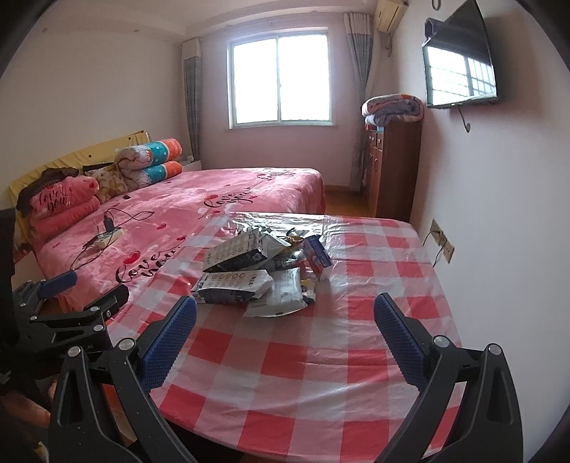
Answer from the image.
Prompt: What depth would a depth sensor at the camera report for the spot at (273, 271) (mm)? No need to be exact.
Response: 410

Prompt: Kindly provide the distance between the small blue carton seen at (316, 252) and the spot at (425, 188). Answer in mm. No need to be exact.
Response: 1317

Prompt: Which of the small blue carton seen at (316, 252) and the red-and-white checked cloth seen at (321, 356) is at the front, depth-wise?
Response: red-and-white checked cloth

Prompt: How much further from the lens than the pink cover seen at (177, 214) is the spot at (279, 141) (mm)? No need to be exact.
Response: 1656

Prompt: If I'm looking through this camera, how far away is the spot at (120, 207) (mm)? No need to be exact.
Response: 1230

